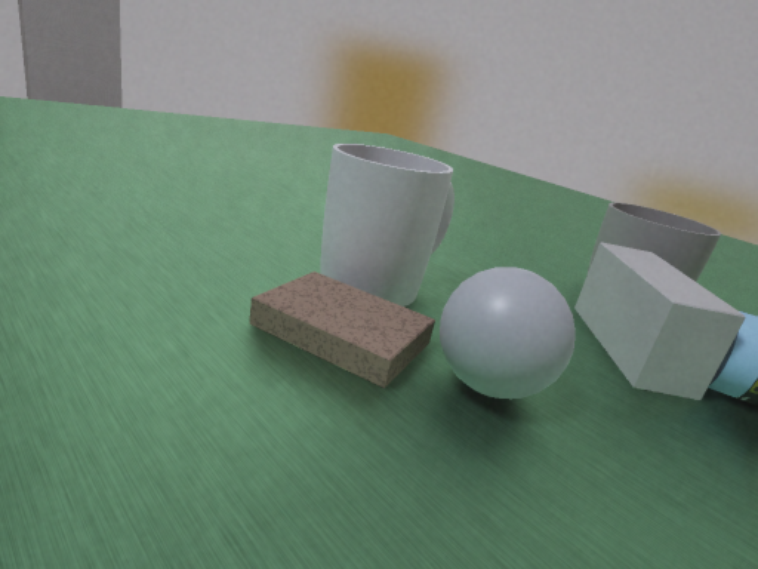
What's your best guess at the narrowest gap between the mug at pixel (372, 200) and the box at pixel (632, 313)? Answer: 4.1 inches
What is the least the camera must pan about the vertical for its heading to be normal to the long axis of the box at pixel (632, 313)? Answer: 87°
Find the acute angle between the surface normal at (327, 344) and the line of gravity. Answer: 90°
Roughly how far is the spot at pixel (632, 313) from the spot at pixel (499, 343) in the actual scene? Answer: 5.0 inches
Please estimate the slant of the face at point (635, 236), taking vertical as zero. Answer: 1°
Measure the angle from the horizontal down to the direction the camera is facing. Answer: 23°
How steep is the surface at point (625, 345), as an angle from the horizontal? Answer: 90°
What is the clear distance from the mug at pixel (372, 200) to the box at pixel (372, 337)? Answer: 0.3 inches
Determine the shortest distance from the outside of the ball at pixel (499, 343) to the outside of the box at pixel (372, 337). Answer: 0.4 inches
